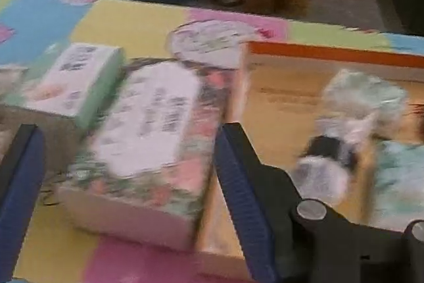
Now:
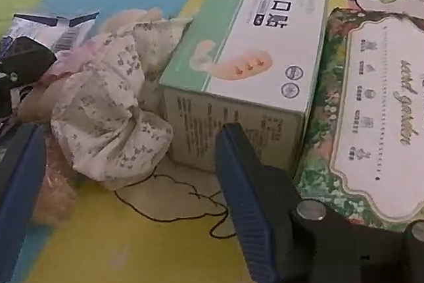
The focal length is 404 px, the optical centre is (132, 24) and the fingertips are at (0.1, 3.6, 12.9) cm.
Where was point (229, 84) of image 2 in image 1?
[38, 102]
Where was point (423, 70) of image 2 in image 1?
[174, 93]
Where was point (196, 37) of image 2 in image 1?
[27, 78]
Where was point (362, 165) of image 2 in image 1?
[108, 147]
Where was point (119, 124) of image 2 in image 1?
out of view
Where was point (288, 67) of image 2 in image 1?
[73, 92]
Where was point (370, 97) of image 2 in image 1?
[128, 109]
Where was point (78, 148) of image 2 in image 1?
out of view
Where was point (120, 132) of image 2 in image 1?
out of view
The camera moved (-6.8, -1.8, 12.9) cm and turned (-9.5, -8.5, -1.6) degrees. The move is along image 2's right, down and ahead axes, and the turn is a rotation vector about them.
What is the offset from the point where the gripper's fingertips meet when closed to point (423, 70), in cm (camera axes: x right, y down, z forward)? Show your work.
In image 1: (174, 93)
Lens distortion: too large to triangulate
Depth ≈ 15.7 cm
Right of the camera ≈ 14.0 cm
Down from the camera ≈ 2.2 cm
Offset = (right, down, depth) − fingertips = (14.0, 2.2, 15.7) − (0.1, 3.6, 12.9) = (13.9, -1.4, 2.8) cm
Would the fingertips close on that exact spot? no
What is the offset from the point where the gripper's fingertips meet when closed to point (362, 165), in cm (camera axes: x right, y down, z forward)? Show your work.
In image 1: (108, 147)
Lens distortion: too large to triangulate
Depth ≈ 13.1 cm
Right of the camera ≈ 8.9 cm
Down from the camera ≈ 5.4 cm
Offset = (right, down, depth) − fingertips = (8.9, 5.4, 13.1) − (0.1, 3.6, 12.9) = (8.8, 1.8, 0.2) cm
Would the fingertips close on that exact spot? no
